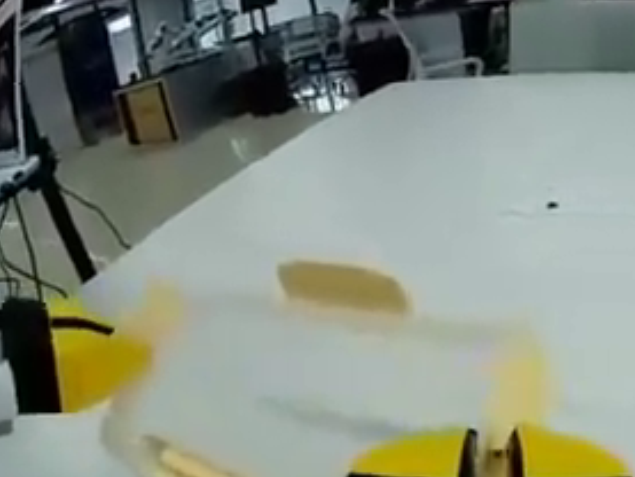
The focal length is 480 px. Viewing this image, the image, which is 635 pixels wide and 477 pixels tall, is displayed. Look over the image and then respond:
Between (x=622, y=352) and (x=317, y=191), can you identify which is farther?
(x=317, y=191)

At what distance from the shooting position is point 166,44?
4878mm

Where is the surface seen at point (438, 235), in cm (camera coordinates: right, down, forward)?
(11.0, -0.3, 42.9)

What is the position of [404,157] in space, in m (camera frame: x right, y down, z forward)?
(0.115, -0.108, 0.629)

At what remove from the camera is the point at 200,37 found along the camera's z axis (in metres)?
4.91

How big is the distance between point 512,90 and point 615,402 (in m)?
0.73

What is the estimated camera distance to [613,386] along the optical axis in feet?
0.74

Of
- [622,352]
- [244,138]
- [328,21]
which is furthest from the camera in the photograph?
[328,21]

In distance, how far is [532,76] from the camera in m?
0.88

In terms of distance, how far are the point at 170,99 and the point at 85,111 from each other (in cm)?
179.1

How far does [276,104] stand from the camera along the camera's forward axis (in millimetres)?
4408

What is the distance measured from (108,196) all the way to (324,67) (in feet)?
7.61

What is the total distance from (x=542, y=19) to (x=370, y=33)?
10.246 ft

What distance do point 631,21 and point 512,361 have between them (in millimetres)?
836

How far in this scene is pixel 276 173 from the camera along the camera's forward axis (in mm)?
708

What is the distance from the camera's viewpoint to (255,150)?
3.44 metres

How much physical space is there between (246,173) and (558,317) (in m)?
0.55

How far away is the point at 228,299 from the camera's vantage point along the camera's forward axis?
428 mm

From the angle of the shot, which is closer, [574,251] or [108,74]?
[574,251]

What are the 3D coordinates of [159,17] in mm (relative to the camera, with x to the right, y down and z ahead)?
(-2192, -2613, 5452)

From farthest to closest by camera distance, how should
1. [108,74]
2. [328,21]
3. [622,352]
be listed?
[108,74]
[328,21]
[622,352]

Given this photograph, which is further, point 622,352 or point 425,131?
point 425,131

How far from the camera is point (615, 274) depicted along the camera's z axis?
11.94 inches
